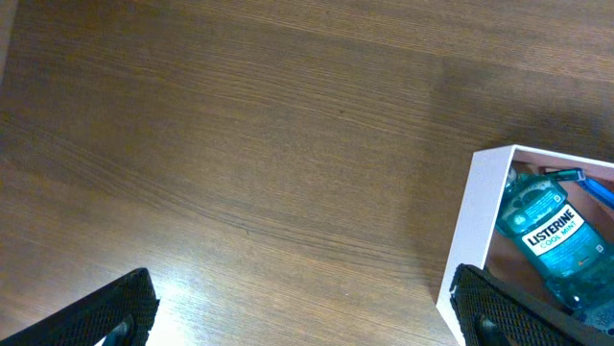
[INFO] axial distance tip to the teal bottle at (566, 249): 180 millimetres
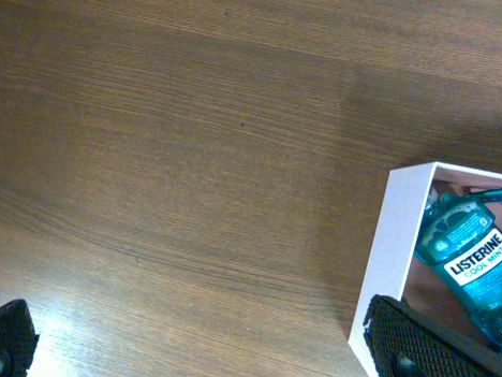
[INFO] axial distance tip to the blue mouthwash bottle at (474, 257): 190 millimetres
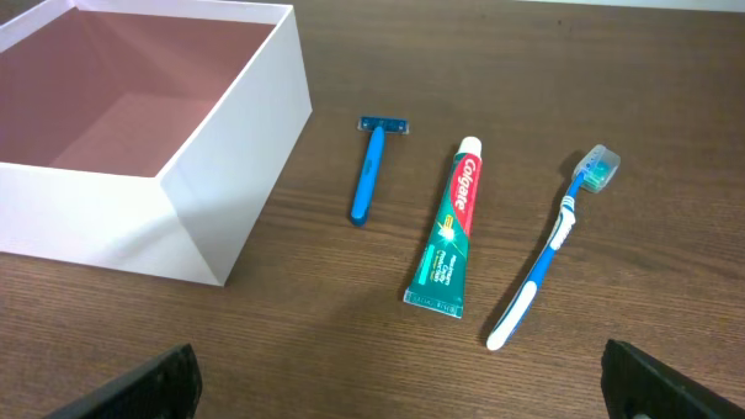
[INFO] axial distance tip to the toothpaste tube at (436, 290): 125 millimetres
